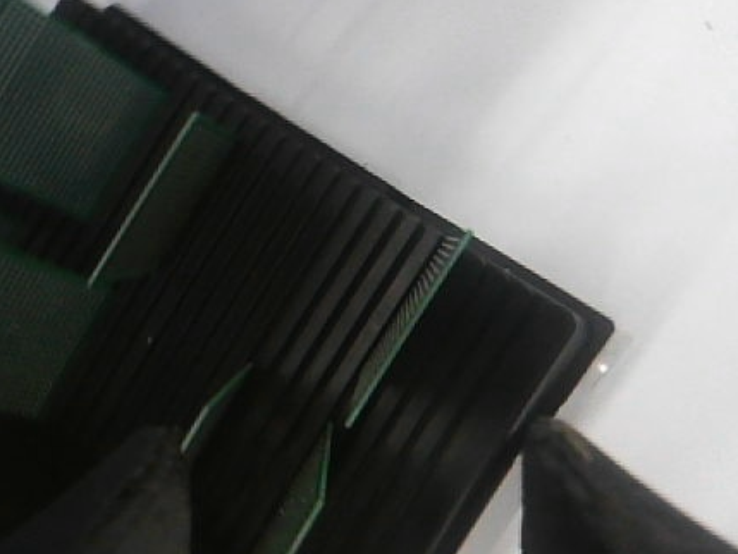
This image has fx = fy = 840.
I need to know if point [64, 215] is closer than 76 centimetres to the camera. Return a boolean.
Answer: True
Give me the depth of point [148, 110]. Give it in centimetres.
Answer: Roughly 33.3 centimetres
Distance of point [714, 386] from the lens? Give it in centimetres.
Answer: Roughly 28.9 centimetres
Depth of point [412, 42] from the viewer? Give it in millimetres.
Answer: Roughly 349 millimetres
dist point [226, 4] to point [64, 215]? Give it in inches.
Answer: Roughly 4.8 inches
